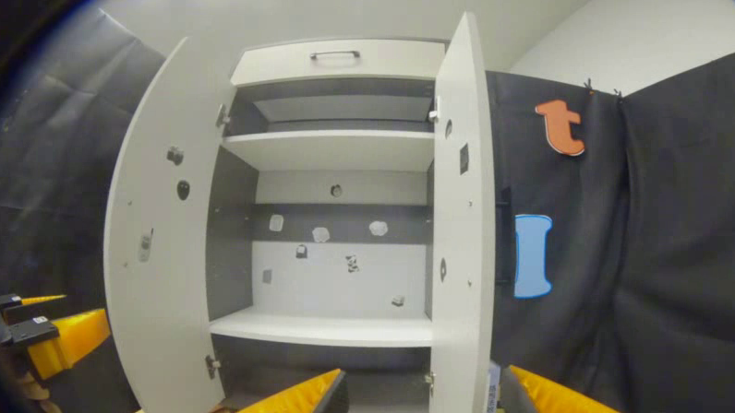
<question>How far is the surface at (183,305) from where the picture was taken?</question>
<answer>approx. 0.455 metres</answer>
<question>Let me check the distance from the surface at (644,123) to the surface at (332,128).</question>
<answer>approx. 1.176 metres</answer>
<question>What depth does the camera see the surface at (188,253) at?</question>
<answer>approx. 0.498 metres</answer>
<question>What's the z-distance of the surface at (177,171) from the camera?</question>
<answer>approx. 0.459 metres</answer>
<question>Find the distance between the surface at (644,123) and the camera.</question>
<answer>approx. 0.748 metres</answer>
